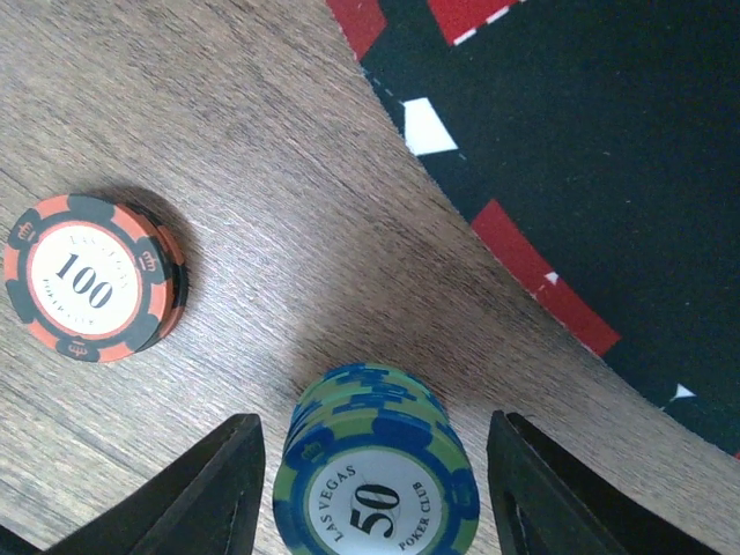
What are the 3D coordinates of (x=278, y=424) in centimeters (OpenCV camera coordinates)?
(-2.3, 3.9, 11.8)

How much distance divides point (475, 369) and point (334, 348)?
0.04 metres

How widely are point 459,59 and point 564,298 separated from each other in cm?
5.8

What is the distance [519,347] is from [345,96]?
0.07 metres

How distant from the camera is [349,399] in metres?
0.09

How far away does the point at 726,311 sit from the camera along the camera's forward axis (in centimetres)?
10.0

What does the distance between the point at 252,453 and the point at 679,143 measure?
10.9 centimetres

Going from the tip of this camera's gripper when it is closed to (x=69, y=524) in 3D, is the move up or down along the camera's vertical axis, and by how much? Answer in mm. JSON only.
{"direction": "down", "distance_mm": 37}

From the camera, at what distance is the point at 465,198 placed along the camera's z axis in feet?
0.33

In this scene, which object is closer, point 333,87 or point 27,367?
point 333,87

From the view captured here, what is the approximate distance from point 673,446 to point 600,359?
31mm

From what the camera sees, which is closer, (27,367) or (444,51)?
(444,51)

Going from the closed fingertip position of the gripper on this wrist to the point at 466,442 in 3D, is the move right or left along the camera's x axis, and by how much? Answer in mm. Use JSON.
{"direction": "right", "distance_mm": 24}

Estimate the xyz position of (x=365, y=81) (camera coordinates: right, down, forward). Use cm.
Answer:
(0.0, -4.3, 9.9)

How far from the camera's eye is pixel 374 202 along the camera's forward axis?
104 millimetres

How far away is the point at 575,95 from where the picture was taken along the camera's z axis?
3.70 inches

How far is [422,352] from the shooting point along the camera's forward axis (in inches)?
4.36

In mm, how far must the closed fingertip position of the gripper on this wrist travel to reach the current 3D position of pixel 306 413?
16

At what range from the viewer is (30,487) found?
0.420 feet

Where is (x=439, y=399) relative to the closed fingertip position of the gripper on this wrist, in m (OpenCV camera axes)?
(0.016, -0.004, 0.018)

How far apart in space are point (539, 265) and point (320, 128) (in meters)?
0.06

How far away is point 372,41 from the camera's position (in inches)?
3.74

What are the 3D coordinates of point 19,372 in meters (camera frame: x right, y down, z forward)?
(-0.094, 0.026, 0.121)

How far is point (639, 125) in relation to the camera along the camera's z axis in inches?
3.71
